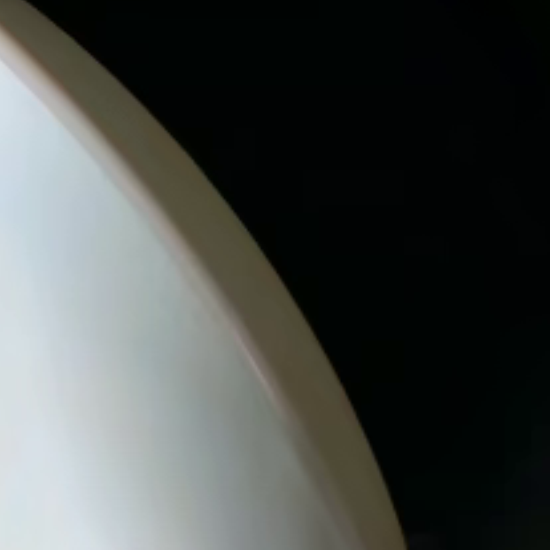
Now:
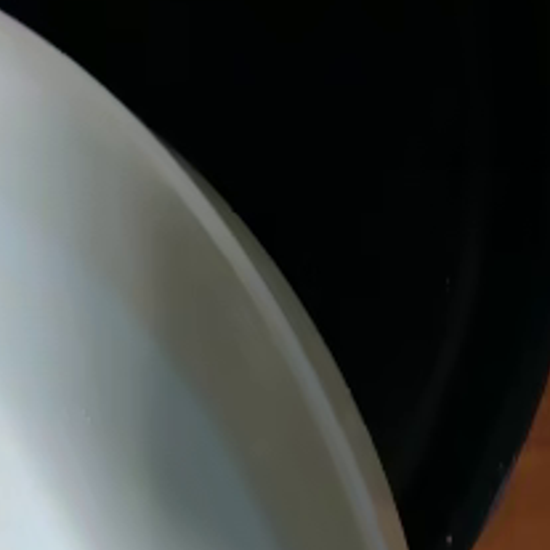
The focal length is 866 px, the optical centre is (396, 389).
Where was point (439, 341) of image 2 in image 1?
out of view
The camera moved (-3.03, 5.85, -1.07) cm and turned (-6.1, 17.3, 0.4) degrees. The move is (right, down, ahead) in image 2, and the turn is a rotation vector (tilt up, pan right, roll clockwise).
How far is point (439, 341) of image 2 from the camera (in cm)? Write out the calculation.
Same point in image 1: out of view, so can't triangulate
Depth by eye ≈ 20.8 cm
